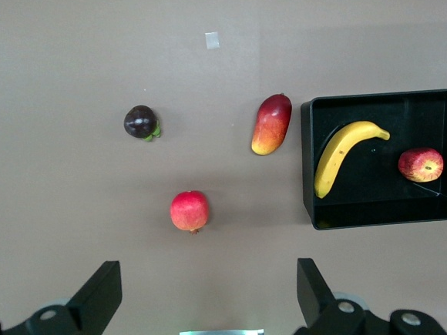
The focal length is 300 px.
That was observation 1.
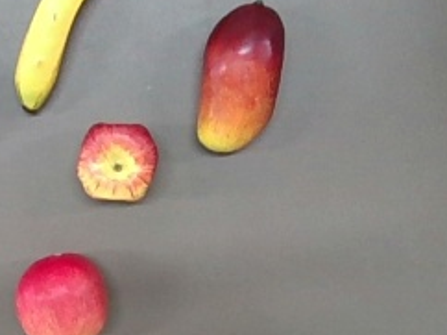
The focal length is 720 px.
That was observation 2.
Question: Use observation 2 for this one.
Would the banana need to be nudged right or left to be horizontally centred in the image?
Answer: Right

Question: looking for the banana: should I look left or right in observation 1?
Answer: Right

